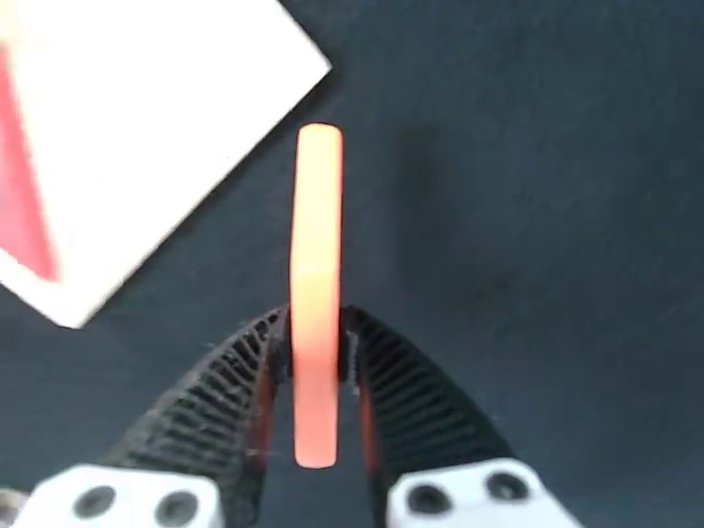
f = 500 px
Query: Say which is more distant from the camera: the spot at 514,264 or the spot at 649,492. Use a full sentence.
Result: Seen from the camera, of the spot at 514,264 and the spot at 649,492 the further one is the spot at 649,492.
Query: Say which is more distant from the camera: the spot at 248,235 or the spot at 255,21. Use a full sentence.
Result: Seen from the camera, of the spot at 248,235 and the spot at 255,21 the further one is the spot at 248,235.
Query: Say which is more distant from the camera: the spot at 220,165 or the spot at 424,337. Use a full sentence.
Result: Seen from the camera, of the spot at 220,165 and the spot at 424,337 the further one is the spot at 424,337.
Query: What's the range from the camera to the spot at 492,255, in centimeters? Use a full sentence.
Result: From the lens, the spot at 492,255 is about 16.5 centimeters away.
Query: Distance from the spot at 248,235 to the spot at 220,165, in centimeters? Use a full sentence.
Result: The actual distance between the spot at 220,165 and the spot at 248,235 is close to 2.4 centimeters.
